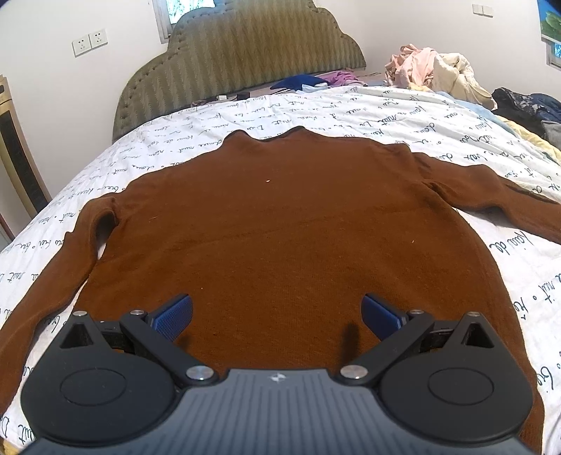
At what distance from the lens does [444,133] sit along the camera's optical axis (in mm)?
406

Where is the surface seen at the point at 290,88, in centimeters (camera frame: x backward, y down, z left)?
(-116.2, -71.3, -6.6)

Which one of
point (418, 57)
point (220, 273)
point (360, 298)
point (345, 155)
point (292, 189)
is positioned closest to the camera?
point (360, 298)

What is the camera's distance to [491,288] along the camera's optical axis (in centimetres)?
15.5

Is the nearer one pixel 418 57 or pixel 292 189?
pixel 292 189

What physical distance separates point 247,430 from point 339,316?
0.136 m

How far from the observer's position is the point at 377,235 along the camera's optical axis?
22.4cm

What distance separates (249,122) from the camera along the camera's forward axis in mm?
574

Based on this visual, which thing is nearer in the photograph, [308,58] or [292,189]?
[292,189]

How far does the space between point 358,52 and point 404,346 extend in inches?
98.21

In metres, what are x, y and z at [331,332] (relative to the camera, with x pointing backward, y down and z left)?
(-0.160, 0.066, -0.035)

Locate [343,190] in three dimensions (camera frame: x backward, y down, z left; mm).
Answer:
(-292, -48, -76)

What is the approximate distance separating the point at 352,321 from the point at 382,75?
6.479 feet

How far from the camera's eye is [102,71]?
33.33 inches

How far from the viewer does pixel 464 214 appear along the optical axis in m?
0.237

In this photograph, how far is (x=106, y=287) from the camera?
0.210 meters

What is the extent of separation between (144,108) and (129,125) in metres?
0.111

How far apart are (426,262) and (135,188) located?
389mm

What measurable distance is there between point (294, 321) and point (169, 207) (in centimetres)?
21.7

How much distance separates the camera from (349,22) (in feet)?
5.431

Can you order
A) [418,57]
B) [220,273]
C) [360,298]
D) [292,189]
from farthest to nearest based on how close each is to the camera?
[418,57] > [292,189] > [220,273] > [360,298]

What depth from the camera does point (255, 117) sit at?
600 mm
